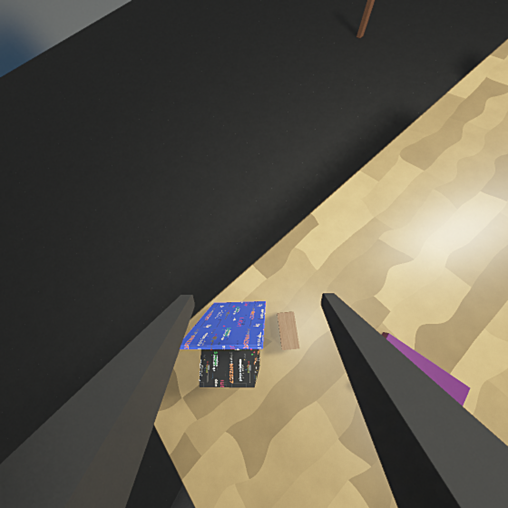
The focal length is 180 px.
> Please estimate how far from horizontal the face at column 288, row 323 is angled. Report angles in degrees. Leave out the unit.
0
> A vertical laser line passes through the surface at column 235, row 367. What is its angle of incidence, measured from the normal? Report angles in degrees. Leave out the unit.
0
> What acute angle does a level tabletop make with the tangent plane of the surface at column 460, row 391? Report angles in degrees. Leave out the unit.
0
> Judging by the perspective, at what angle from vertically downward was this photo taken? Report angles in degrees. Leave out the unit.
18
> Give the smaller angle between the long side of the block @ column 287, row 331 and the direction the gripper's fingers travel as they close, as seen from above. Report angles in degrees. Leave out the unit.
85
